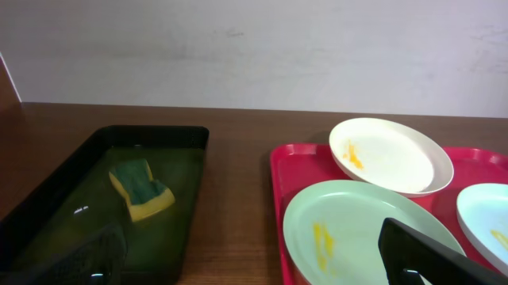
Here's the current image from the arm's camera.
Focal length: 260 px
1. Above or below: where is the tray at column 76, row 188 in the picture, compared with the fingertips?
Above.
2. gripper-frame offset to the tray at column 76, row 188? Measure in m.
0.246 to the left, 0.140 down and 0.218 forward
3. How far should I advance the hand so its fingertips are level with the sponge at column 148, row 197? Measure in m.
0.185
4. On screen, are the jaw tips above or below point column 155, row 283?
Above.
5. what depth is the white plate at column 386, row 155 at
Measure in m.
0.441
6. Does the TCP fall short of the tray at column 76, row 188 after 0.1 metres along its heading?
Yes.
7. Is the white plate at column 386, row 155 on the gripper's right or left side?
right
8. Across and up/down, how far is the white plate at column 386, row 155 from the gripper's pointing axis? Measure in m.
0.227 to the right and 0.141 down
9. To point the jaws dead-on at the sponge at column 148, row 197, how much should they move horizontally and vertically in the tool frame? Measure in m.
0.131 to the left and 0.128 down
